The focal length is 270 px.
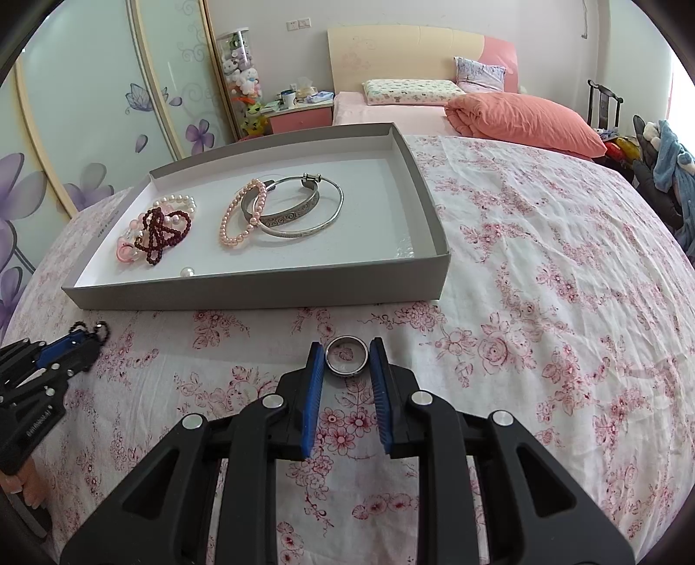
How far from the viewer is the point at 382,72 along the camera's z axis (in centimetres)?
151.2

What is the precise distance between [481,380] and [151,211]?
288mm

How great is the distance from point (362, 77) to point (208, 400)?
213.2 centimetres

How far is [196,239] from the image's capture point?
0.667 feet

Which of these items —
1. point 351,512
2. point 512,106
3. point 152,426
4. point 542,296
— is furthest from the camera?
point 512,106

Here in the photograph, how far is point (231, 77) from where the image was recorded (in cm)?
138.5

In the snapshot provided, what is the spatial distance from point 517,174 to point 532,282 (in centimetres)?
16.0

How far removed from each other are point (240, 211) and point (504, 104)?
1.12 m

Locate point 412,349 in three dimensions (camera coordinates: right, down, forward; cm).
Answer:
(3.2, 3.3, 12.8)

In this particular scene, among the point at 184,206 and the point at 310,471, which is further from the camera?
the point at 184,206

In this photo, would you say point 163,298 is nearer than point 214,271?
Yes

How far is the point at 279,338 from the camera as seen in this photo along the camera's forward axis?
5.48 inches

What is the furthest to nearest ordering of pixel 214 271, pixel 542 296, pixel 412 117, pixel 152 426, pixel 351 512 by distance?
pixel 412 117
pixel 214 271
pixel 542 296
pixel 152 426
pixel 351 512

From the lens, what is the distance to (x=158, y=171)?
27.5 centimetres

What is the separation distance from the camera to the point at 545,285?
140mm

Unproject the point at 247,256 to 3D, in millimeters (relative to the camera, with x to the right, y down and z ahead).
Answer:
(-71, -18, 181)

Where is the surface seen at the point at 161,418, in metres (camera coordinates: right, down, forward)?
(-0.104, 0.077, 0.110)

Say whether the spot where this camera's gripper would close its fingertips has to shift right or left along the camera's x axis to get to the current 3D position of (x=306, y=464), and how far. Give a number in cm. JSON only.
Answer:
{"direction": "left", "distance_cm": 1.9}

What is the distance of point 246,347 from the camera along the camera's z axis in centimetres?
13.7

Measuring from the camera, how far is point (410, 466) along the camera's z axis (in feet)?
0.30

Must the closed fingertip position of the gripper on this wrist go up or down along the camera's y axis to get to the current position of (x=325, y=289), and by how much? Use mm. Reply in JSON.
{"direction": "up", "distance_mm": 33}

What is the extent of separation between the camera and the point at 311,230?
0.19 metres

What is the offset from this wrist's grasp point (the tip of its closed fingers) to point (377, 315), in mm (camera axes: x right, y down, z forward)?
(15, -19, 13)

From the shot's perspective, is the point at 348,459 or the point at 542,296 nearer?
the point at 348,459

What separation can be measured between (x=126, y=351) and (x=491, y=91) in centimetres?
224.6

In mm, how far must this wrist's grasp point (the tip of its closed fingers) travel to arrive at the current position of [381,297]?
34

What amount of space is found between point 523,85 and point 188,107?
2.62 m
